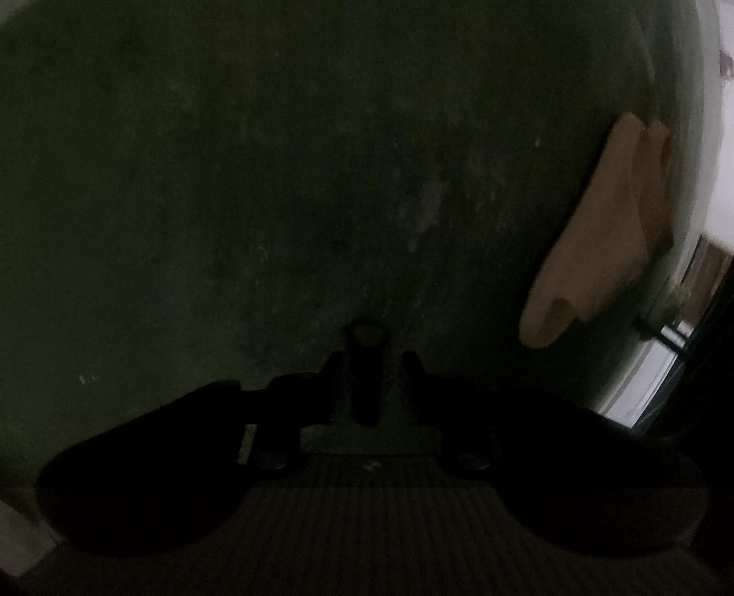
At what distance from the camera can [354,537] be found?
1.49 inches

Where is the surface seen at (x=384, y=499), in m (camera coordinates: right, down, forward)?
(0.002, 0.034, 0.047)

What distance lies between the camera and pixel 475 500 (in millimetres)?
45

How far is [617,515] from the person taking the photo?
0.033 metres

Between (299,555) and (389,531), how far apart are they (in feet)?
0.043

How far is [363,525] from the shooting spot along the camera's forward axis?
0.040 meters

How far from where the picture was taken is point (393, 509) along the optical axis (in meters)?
0.044

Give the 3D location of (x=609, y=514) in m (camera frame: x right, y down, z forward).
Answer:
(0.037, 0.036, 0.035)

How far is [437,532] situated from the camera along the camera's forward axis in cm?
3.9

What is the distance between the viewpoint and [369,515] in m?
0.043

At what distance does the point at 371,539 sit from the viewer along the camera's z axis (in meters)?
0.038

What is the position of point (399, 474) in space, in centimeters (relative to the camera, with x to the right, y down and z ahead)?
(0.5, 3.5, 5.6)

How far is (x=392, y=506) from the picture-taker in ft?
0.148
